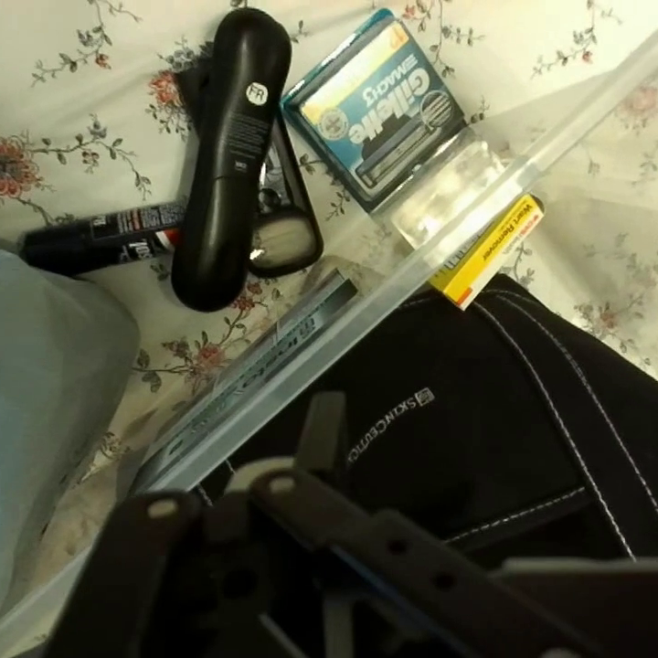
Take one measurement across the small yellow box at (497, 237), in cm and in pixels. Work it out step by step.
Actual span ≈ 9.3 cm
Edge pixels: (444, 297), (534, 196)
Span in pixels = √((534 - 444)² + (297 - 196)²) = 135 px
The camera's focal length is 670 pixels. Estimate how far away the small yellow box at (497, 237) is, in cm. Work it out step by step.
Depth = focal length × actual span / span in pixels = 670 × 9.3 / 135 = 46.2 cm
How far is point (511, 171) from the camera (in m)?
0.263
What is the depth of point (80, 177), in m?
0.455
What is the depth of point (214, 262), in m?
0.440
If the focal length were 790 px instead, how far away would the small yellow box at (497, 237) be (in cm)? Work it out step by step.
Depth = focal length × actual span / span in pixels = 790 × 9.3 / 135 = 54.4 cm
